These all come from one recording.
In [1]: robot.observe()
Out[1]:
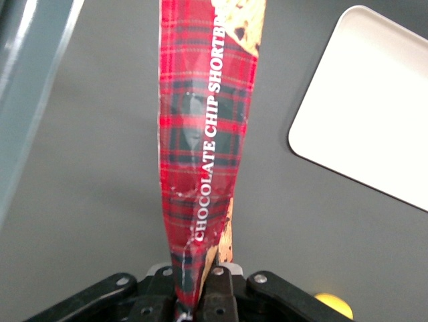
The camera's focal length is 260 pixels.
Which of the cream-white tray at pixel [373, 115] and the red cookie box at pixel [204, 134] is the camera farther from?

cream-white tray

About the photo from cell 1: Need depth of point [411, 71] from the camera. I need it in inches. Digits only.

18.3

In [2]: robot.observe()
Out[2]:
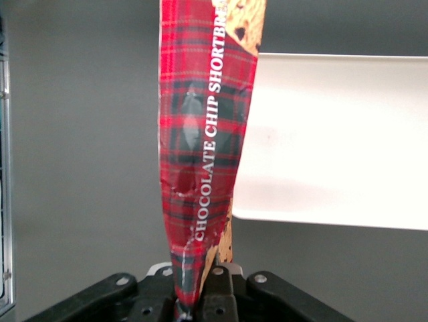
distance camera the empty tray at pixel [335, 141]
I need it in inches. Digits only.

16.5

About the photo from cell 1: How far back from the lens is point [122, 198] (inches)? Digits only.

17.9

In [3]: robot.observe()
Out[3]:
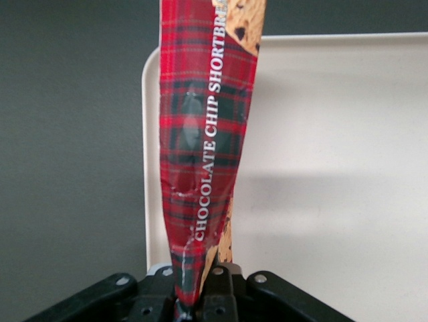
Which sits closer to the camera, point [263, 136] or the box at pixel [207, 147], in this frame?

box at pixel [207, 147]

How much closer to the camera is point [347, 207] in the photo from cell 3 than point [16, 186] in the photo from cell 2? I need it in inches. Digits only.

9.8

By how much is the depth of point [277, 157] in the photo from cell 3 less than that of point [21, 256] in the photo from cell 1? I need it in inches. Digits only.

9.1

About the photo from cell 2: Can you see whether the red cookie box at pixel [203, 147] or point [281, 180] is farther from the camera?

point [281, 180]

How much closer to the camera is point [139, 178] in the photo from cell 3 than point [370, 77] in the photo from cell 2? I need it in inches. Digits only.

6.8

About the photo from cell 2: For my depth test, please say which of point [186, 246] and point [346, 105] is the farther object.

point [346, 105]

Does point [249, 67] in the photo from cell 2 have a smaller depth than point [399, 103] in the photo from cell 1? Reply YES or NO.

YES

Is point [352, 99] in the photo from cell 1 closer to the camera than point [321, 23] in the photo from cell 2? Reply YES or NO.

NO

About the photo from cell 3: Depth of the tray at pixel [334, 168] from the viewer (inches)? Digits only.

8.8

